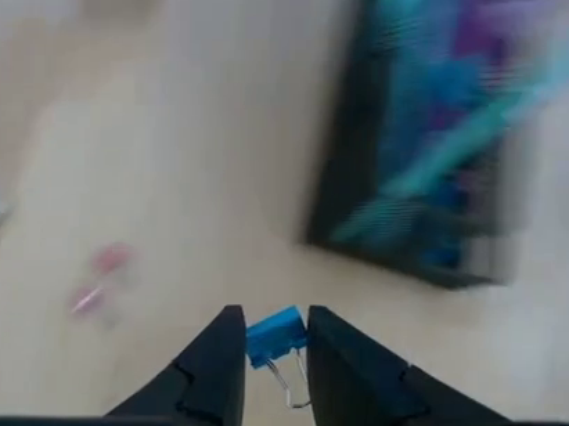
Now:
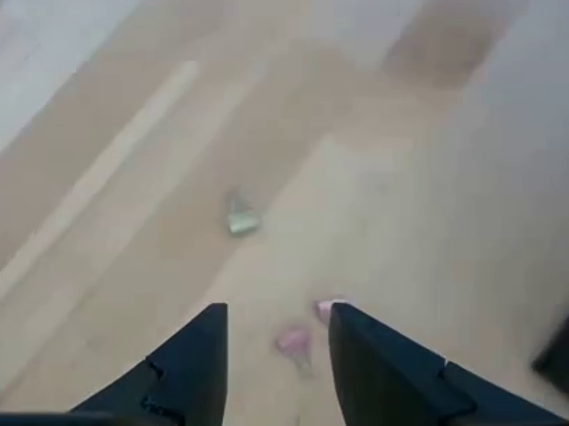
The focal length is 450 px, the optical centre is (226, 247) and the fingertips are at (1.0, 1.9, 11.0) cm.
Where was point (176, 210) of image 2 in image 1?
out of view
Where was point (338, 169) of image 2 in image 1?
[70, 130]
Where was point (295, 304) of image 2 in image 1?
[76, 268]
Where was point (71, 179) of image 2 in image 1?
out of view
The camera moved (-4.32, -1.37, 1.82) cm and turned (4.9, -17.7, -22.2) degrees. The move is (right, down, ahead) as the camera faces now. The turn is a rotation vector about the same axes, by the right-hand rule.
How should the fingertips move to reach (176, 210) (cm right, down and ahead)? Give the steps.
In image 1: out of view, so can't triangulate
Depth ≈ 24.0 cm
Right of the camera = (x - centre x) * depth / focal length = (176 - 226) * 24.0 / 450 = -2.7 cm
Down from the camera = (y - centre y) * depth / focal length = (210 - 247) * 24.0 / 450 = -2.0 cm
Offset = (right, down, depth) - fingertips = (-2.7, -2.0, 24.0) - (1.0, 1.9, 11.0) = (-3.7, -3.9, 13.0) cm
Is that point where the fingertips would close? no
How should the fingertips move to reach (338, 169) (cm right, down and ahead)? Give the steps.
In image 1: (70, 130)
Lens distortion: small
Without the rotation = (70, 130) rotated by (-4.9, 17.7, 22.2) degrees = (258, 152)
Parallax in x = 258 - 338 = -80 px
Pixels from centre = 258 - 226 = 32 px
Depth = (focal length * move right - pixels from centre * move ahead) / parallax = (450 * (-4.32) - 32 * 1.82) / (-80) = (-1944 - 58.24) / (-80) = -2002.24 / (-80) = 25.0 cm
Right of the camera = (x - centre x) * depth / focal length = (338 - 226) * 25.0 / 450 = 6.2 cm
Down from the camera = (y - centre y) * depth / focal length = (169 - 247) * 25.0 / 450 = -4.3 cm
Offset = (right, down, depth) - fingertips = (6.2, -4.3, 25.0) - (1.0, 1.9, 11.0) = (5.2, -6.2, 14.0) cm
Is that point where the fingertips would close? no
